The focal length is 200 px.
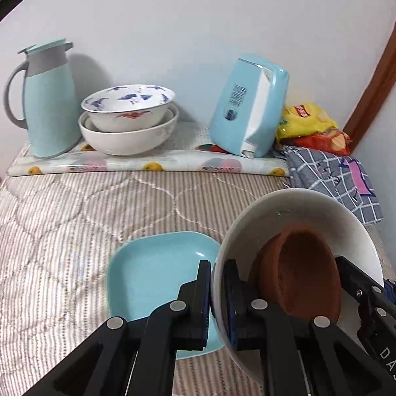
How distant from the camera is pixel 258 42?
35.6 centimetres

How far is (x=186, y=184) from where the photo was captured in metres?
0.35

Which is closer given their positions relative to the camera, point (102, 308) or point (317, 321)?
point (317, 321)

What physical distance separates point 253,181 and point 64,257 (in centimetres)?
35.4

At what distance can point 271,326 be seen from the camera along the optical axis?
0.194ft

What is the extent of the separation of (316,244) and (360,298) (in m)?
0.05

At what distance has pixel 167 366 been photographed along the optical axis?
0.04 metres

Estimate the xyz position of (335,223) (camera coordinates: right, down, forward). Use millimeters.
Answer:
(99, 17, 122)

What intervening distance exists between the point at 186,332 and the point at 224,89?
41.5cm

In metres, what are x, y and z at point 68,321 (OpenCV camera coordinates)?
(-0.168, 0.147, 0.181)

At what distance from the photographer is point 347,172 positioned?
0.38 meters

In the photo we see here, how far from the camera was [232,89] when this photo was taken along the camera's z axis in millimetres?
348

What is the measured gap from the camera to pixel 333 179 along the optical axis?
0.37 m

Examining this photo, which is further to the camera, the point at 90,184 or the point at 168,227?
the point at 90,184

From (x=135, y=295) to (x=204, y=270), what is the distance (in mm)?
162

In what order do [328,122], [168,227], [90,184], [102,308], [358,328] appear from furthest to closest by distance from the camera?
1. [328,122]
2. [90,184]
3. [168,227]
4. [102,308]
5. [358,328]

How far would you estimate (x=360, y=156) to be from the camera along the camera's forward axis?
0.53 m

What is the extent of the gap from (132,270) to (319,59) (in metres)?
0.63

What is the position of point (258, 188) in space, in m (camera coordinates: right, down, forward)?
(0.116, -0.019, 0.377)

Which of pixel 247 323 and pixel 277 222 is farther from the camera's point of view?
pixel 277 222

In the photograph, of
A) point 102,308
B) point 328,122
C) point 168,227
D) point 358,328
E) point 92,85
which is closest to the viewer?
point 358,328

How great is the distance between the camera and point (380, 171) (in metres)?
0.45

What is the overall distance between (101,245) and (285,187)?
357 mm
